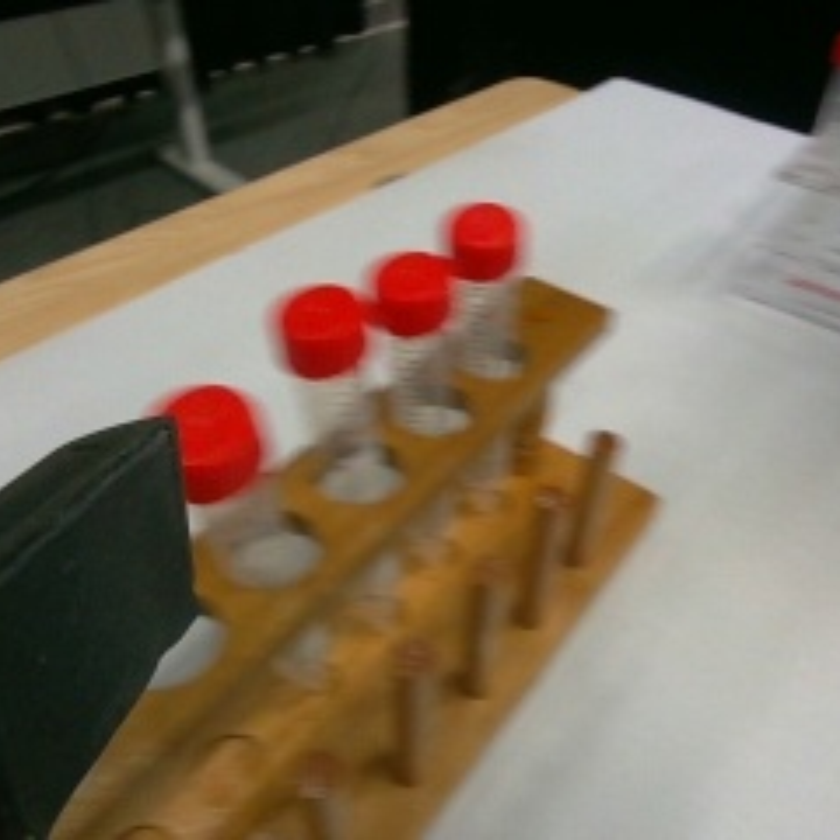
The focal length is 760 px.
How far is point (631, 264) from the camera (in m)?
0.437
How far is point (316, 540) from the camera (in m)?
0.179
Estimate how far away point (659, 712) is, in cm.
23.9
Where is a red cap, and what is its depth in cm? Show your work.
Location: (323, 316)
Edge pixels: (281, 330), (362, 330)
Apparent size = 362 - 281 = 81 px
Physical size ≈ 1.7 cm
Distance from the camera = focal length · physical size / apparent size = 760 · 1.7 / 81 = 16.0 cm
